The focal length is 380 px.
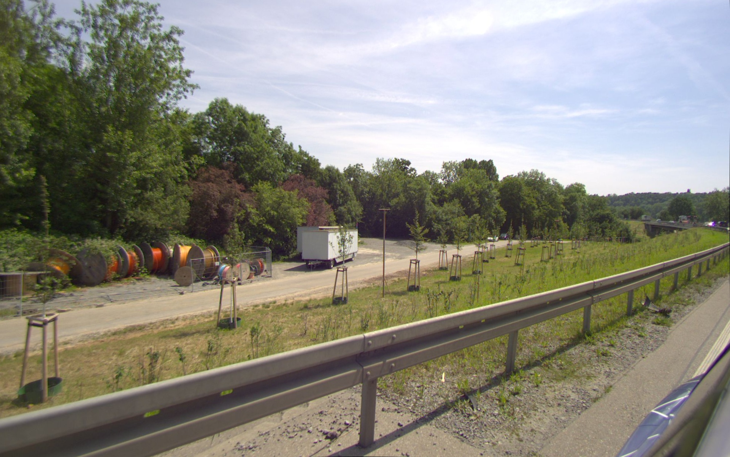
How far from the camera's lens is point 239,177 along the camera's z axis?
144 ft

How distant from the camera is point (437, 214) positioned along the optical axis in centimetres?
7911

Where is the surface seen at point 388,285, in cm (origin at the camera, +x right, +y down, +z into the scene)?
(182, 386, 2461)

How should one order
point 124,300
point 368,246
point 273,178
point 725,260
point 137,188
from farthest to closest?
point 368,246, point 273,178, point 137,188, point 124,300, point 725,260

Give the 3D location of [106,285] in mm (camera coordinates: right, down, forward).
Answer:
(-15746, 3662, 23422)

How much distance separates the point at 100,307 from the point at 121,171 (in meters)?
12.5

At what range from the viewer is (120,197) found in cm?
2704

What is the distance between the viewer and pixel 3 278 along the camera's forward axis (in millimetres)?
20644

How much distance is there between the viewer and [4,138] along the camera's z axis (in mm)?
23515

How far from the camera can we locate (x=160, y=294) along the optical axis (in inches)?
826

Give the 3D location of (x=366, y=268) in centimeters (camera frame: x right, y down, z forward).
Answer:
(56, 388, 3450)

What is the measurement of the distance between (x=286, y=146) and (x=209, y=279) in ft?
117

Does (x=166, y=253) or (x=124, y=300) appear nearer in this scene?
(x=124, y=300)

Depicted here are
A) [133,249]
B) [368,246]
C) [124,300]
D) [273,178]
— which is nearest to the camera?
[124,300]

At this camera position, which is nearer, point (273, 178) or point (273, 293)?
point (273, 293)

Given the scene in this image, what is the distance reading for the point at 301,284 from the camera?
25.3 meters

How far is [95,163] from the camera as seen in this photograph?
2942 centimetres

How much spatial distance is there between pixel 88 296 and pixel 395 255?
33.1m

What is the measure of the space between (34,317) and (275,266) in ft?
65.2

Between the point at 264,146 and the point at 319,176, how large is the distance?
1249 centimetres

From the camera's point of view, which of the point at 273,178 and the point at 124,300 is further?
the point at 273,178

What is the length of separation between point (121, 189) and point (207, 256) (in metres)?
7.73

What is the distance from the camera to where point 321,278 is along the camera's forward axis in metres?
27.9
